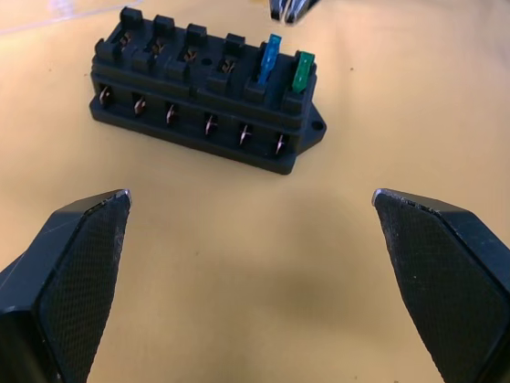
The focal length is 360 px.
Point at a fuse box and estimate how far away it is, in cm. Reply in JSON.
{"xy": [206, 103], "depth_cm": 14.9}
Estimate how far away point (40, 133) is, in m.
0.161
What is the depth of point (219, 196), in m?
0.149
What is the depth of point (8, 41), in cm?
18.8
